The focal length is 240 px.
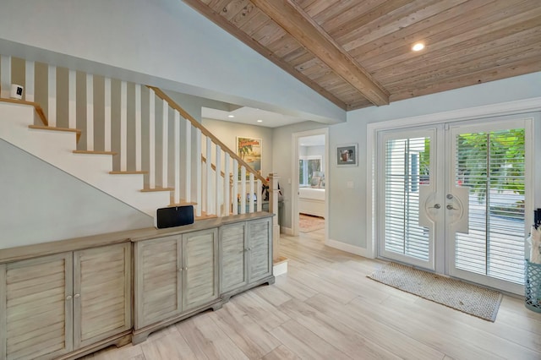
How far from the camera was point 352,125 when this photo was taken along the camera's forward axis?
3938mm

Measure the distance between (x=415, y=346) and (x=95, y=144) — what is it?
3.60 metres

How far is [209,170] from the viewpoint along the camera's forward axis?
2645mm

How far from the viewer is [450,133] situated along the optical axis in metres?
2.96

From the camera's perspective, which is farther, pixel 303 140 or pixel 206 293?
pixel 303 140

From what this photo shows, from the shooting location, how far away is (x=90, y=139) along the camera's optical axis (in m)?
1.98

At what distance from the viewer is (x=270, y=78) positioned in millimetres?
2805

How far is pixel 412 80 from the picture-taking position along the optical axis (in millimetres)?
2934

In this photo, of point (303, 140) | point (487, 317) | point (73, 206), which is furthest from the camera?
point (303, 140)

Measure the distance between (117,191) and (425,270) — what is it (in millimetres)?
3752

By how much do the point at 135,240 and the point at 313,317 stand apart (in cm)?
170

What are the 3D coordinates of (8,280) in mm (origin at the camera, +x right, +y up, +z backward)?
(-1633, -628, -1499)

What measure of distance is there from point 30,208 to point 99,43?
1294 millimetres

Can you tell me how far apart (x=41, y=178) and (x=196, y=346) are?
1.70 meters

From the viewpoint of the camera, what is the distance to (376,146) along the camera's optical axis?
12.1 ft

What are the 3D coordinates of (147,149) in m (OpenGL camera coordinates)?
(-1.52, 0.38, -2.99)

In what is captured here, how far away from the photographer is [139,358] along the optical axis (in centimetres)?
176

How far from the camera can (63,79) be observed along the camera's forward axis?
8.12ft

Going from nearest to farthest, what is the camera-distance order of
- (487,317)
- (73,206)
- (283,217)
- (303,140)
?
(73,206), (487,317), (283,217), (303,140)

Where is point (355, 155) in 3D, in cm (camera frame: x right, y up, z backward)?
(136, 39, -387)

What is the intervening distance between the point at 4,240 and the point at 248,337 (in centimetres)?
189

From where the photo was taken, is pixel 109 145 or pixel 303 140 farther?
pixel 303 140

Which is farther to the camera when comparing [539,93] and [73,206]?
[539,93]
